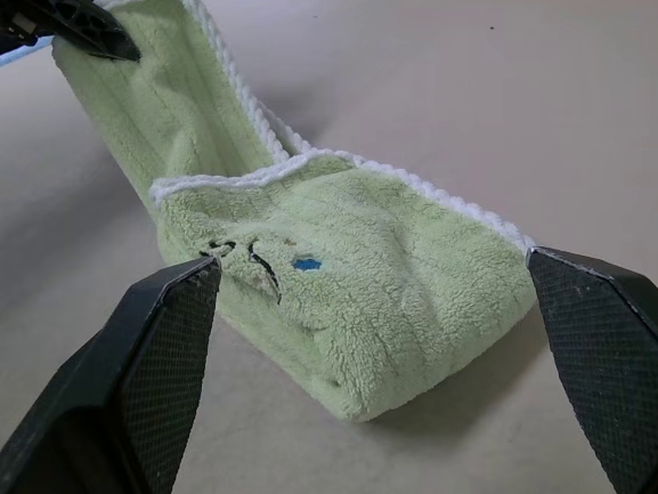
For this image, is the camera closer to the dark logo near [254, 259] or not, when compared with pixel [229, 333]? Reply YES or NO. YES.
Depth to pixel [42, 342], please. 21.5 cm.
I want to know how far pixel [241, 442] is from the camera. 16.2 cm.
